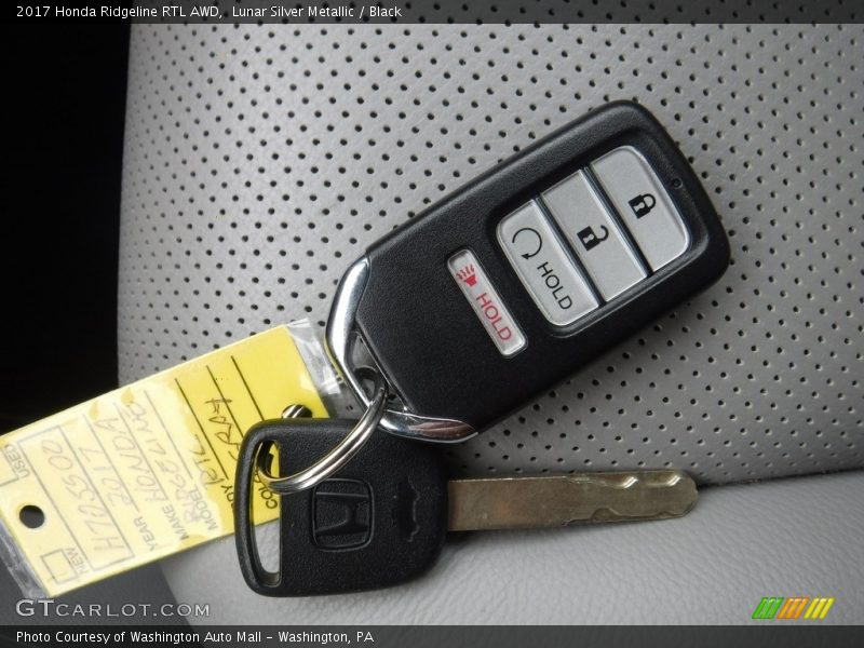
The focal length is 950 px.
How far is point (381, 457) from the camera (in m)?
0.171
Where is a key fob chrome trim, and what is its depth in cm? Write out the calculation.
Location: (346, 368)
Edge pixels: (335, 297), (439, 442)
Span in pixels = √((439 − 335)² + (442 − 297)²) = 178 px
Physical span ≈ 3.1 cm
Distance = focal length × physical span ÷ span in pixels = 950 × 3.1 ÷ 178 = 16.5 cm
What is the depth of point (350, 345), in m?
0.167
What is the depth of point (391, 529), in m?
0.170
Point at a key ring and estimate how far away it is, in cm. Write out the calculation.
Location: (329, 457)
Edge pixels: (269, 488), (386, 408)
Span in pixels = √((386 − 269)² + (488 − 408)²) = 142 px
Physical span ≈ 2.4 cm
Distance = focal length × physical span ÷ span in pixels = 950 × 2.4 ÷ 142 = 16.1 cm
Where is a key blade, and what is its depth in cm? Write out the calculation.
Location: (569, 500)
Edge pixels: (450, 507), (694, 491)
Span in pixels = √((694 − 450)² + (507 − 491)²) = 245 px
Physical span ≈ 4.5 cm
Distance = focal length × physical span ÷ span in pixels = 950 × 4.5 ÷ 245 = 17.4 cm
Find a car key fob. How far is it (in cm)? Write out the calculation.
Location: (525, 274)
Edge pixels: (350, 385), (690, 171)
Span in pixels = √((690 − 350)² + (385 − 171)²) = 402 px
Physical span ≈ 7.1 cm
Distance = focal length × physical span ÷ span in pixels = 950 × 7.1 ÷ 402 = 16.8 cm
